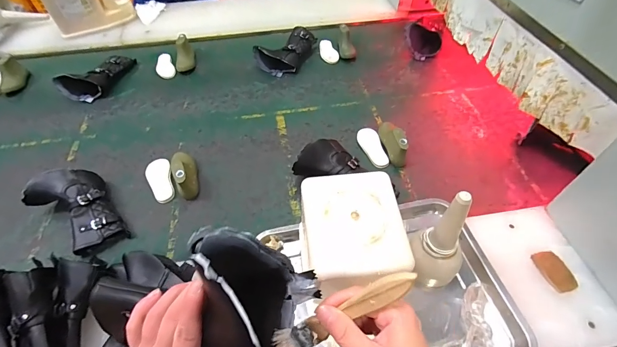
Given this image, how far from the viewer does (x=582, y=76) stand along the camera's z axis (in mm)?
528

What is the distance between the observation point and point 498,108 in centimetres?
89.6

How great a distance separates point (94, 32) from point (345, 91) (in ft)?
2.951

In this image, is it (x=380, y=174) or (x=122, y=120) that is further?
(x=122, y=120)

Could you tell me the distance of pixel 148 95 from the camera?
950 mm

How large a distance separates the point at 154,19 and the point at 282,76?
0.565 m

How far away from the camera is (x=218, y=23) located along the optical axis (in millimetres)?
1151

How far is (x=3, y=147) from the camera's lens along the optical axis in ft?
2.674

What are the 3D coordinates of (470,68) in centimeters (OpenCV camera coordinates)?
(50.2, -32.6, 98.8)

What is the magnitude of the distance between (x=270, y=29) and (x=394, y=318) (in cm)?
115.2

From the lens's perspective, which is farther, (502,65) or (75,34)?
(75,34)

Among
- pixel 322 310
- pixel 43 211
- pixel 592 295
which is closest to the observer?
pixel 322 310

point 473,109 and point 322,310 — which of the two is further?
point 473,109

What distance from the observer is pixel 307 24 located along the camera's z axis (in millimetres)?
1191

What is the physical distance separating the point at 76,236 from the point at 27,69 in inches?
28.90

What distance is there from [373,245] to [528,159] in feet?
1.963

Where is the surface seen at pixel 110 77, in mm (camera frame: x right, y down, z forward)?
(-601, -291, 966)

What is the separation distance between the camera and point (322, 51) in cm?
106.5

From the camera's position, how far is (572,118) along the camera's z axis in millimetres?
559

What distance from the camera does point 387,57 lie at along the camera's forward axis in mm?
1045

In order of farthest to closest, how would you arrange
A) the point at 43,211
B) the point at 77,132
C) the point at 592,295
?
1. the point at 77,132
2. the point at 43,211
3. the point at 592,295

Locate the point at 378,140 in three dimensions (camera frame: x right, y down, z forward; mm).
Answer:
(174, -83, 797)

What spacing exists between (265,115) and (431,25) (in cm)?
67.4
